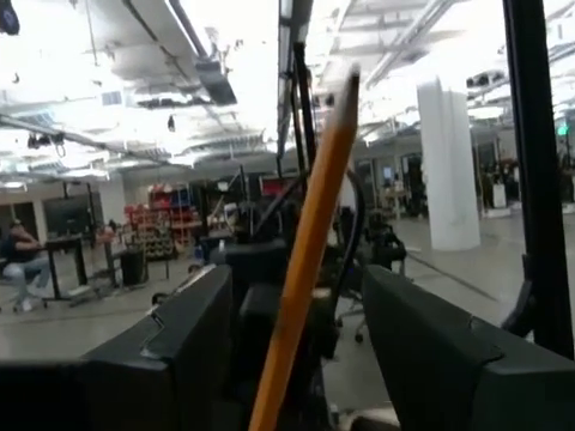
Input: Give me the depth of the surface at (49, 314). Answer in a sentence.
Output: The depth is 432cm.
Input: Depth reading at the surface at (158, 228)? Tell me briefly.
Output: 537cm or so.
Input: What is the distance between the camera and the surface at (50, 23)? Answer in a sentence.
Output: That's 332cm.
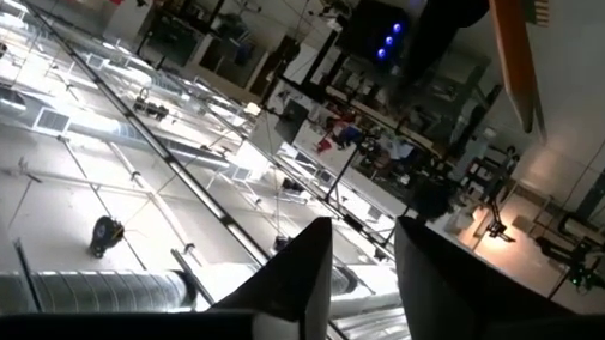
Input: Give me the depth of the surface at (126, 168). Answer in a sentence.
Output: The depth is 439cm.
Input: Depth reading at the surface at (298, 182)? Tell me briefly.
Output: 437cm or so.
Input: What is the distance between the camera and the surface at (258, 259)? Answer in a sentence.
Output: That's 334cm.
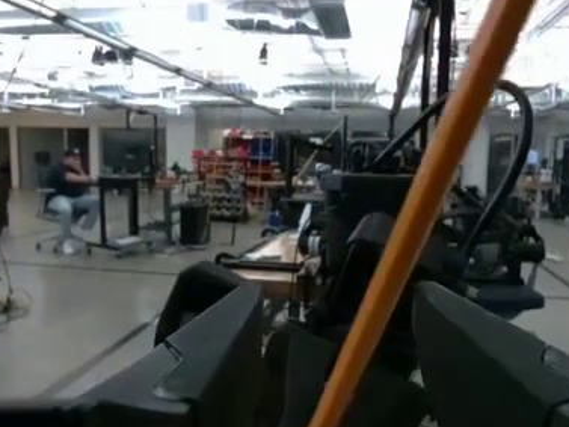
Input: Give me the depth of the surface at (252, 352). Answer in a sentence.
Output: The depth is 9cm.
Input: Depth reading at the surface at (32, 257)? Tell me briefly.
Output: 498cm or so.
Input: What is the distance between the camera and the surface at (180, 107)? Answer in a sentence.
Output: That's 548cm.
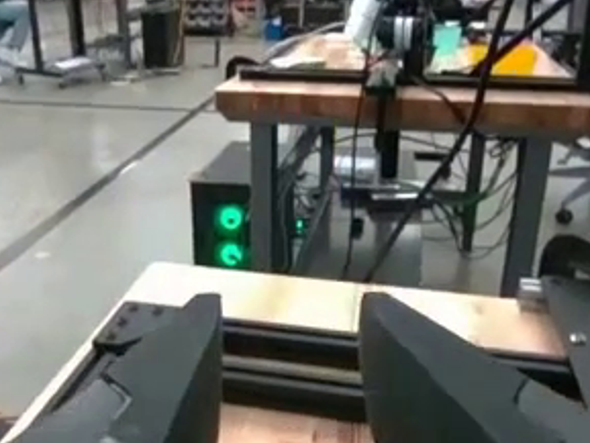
Input: Give me the depth of the surface at (105, 203). Answer in a sentence.
Output: The depth is 297cm.
Input: Depth reading at the surface at (425, 99)? Tell me briefly.
Output: 129cm or so.
Input: What is the distance between the camera and the surface at (76, 203)? Answer in a sentence.
Output: That's 297cm.
